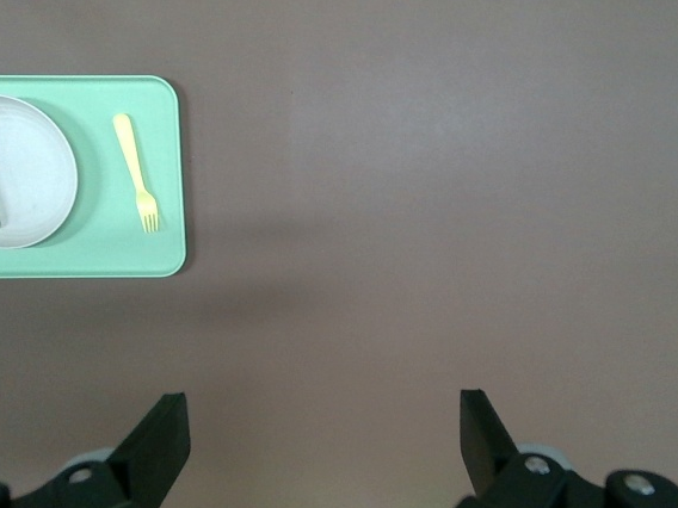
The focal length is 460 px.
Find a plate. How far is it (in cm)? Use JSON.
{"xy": [30, 174], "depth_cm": 60.8}
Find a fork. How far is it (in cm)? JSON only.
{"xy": [135, 171], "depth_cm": 60.9}
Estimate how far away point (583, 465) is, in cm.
69.2
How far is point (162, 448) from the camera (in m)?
0.129
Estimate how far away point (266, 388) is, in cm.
66.2
